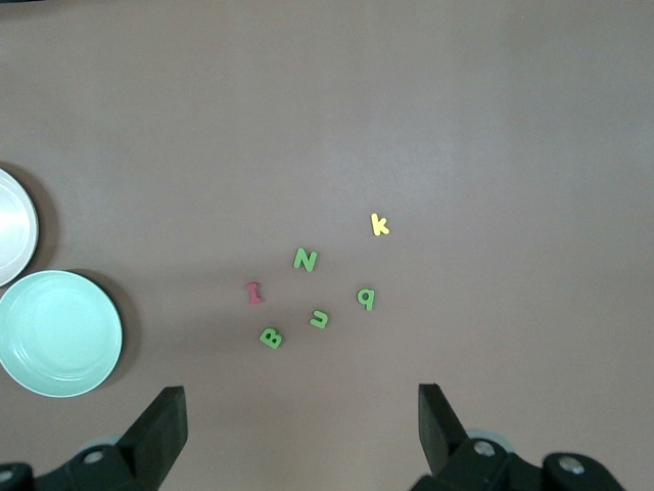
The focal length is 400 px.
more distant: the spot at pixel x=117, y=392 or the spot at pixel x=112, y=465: the spot at pixel x=117, y=392
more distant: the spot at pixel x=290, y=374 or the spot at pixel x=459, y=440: the spot at pixel x=290, y=374
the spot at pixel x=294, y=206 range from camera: 60.2 centimeters
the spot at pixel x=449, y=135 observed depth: 58.9 centimeters
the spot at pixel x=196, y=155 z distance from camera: 59.7 centimeters
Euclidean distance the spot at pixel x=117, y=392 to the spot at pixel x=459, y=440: 66.9 centimeters
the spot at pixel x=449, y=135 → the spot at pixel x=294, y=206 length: 25.4 centimeters
